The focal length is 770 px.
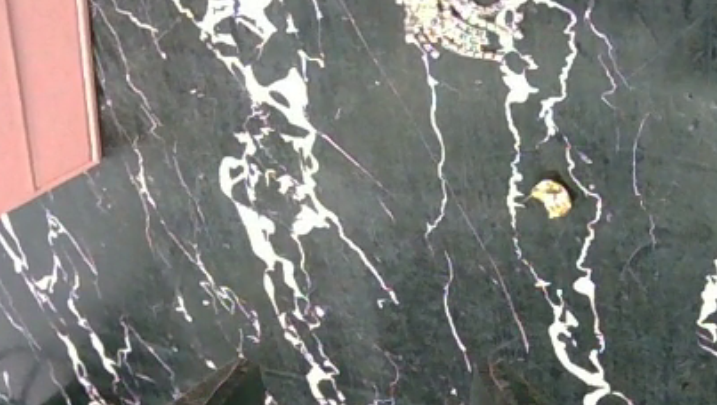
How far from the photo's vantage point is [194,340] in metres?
0.396

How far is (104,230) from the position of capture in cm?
39.4

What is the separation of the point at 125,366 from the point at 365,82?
273 millimetres

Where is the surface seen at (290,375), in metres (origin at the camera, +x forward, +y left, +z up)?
(0.364, 0.032, -0.083)

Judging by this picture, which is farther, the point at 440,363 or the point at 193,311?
the point at 193,311

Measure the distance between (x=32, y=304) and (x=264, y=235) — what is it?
22.8 centimetres

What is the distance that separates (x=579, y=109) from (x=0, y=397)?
1.735ft

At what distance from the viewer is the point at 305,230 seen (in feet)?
1.021

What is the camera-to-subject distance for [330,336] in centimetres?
33.4

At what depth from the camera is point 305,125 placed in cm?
28.6

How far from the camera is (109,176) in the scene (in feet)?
1.215

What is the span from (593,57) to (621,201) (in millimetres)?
44

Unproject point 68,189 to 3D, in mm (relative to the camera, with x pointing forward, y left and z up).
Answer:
(394, 144, 6)

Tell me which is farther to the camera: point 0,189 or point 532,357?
point 0,189

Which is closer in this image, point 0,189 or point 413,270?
point 413,270

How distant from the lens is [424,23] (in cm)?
23.8

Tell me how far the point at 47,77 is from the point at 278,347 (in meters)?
0.150

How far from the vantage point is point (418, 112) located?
25.5 centimetres

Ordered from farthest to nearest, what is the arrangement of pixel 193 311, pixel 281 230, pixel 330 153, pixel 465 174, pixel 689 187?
pixel 193 311, pixel 281 230, pixel 330 153, pixel 465 174, pixel 689 187

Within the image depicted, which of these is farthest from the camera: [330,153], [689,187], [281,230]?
[281,230]

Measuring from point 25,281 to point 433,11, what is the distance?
0.341m

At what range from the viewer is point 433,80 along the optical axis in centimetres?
24.7

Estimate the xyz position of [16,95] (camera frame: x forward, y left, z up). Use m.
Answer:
(0.307, 0.130, 0.040)
